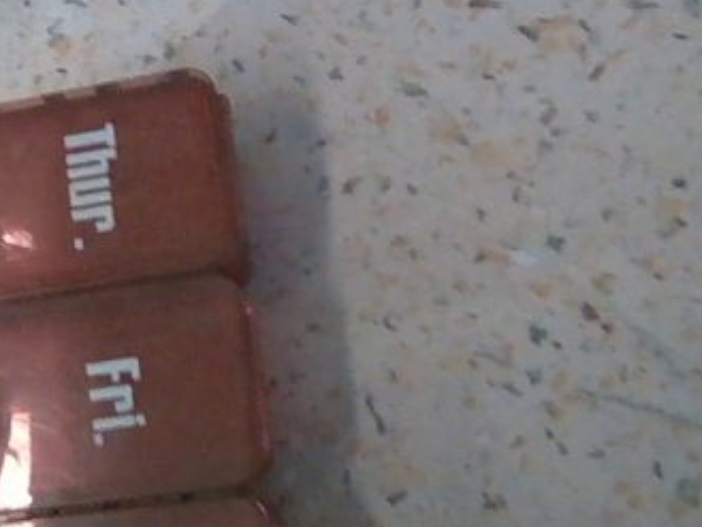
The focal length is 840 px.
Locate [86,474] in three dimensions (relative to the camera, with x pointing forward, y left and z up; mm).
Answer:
(105, 35, -28)

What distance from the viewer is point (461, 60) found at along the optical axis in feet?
0.45

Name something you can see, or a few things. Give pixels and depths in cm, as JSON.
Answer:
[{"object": "containers", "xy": [116, 404], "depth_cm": 10.6}]

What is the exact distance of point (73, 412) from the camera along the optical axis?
106 millimetres

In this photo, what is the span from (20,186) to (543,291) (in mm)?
77

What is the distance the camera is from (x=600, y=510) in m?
0.12

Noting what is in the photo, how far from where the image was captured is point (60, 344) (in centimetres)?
10.8

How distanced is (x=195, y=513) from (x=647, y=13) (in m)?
0.10

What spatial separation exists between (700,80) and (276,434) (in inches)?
3.29

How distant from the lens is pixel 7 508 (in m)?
0.10

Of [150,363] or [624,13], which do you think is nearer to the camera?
[150,363]

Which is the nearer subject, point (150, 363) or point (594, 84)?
point (150, 363)

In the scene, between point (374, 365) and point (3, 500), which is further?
point (374, 365)

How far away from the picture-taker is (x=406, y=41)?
0.454ft

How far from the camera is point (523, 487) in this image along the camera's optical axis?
123 mm

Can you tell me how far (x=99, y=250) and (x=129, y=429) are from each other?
25 mm

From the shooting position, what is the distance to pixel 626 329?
0.418 feet

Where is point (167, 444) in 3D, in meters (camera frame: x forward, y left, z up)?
(0.105, 0.024, -0.024)
